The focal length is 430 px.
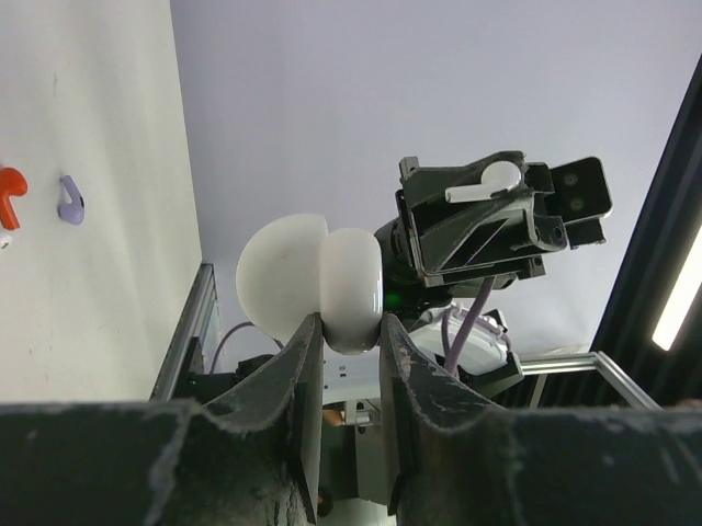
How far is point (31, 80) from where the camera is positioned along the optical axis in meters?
0.251

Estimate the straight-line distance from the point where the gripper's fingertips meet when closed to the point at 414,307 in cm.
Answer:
22.5

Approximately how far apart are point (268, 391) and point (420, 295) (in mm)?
299

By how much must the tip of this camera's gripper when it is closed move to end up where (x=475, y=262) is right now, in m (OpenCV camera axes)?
(0.071, -0.019, 0.101)

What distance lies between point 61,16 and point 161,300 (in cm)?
30.1

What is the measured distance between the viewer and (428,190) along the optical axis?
8.80 inches

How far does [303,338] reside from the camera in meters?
0.114

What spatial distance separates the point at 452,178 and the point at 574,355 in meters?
1.046

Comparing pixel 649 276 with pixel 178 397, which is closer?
pixel 178 397

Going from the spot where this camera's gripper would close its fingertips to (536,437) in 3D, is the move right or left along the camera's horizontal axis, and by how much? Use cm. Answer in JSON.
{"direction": "right", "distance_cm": 1.6}

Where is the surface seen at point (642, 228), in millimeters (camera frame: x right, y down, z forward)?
(1539, -182, 2292)

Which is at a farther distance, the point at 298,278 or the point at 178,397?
the point at 178,397

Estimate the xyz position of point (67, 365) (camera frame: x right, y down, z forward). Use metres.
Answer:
(-0.193, 0.069, 0.282)

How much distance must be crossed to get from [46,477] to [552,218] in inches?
10.96

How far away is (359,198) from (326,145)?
11.9cm

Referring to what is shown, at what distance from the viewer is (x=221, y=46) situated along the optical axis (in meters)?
0.653

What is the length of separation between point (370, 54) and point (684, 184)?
208.5 cm

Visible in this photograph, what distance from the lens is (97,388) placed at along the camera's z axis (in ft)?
1.061

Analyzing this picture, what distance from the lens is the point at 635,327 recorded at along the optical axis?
7.729ft

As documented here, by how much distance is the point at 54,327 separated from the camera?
0.268 meters

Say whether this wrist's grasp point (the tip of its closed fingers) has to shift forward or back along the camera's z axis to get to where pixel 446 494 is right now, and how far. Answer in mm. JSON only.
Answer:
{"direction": "back", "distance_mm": 102}

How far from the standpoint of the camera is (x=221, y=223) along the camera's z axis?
30.98 inches

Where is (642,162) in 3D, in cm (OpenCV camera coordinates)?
(58.6, -20.5, 87.2)

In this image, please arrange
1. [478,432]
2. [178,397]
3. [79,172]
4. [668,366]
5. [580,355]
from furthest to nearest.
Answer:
[668,366]
[580,355]
[178,397]
[79,172]
[478,432]

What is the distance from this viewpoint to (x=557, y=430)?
0.109 ft

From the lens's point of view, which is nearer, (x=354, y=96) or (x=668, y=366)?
(x=354, y=96)

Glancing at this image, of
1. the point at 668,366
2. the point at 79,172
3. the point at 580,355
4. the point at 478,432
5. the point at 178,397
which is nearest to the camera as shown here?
the point at 478,432
